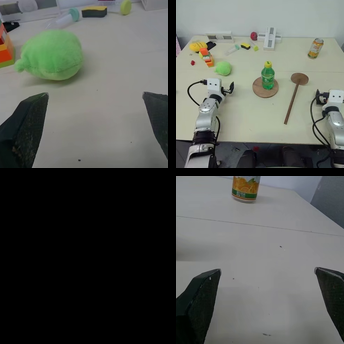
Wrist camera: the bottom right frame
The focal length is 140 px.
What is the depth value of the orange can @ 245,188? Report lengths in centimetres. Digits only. 33
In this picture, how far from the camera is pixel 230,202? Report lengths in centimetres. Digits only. 36
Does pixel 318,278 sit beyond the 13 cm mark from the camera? No
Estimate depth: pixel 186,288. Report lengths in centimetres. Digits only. 7
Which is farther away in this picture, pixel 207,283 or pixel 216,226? pixel 216,226
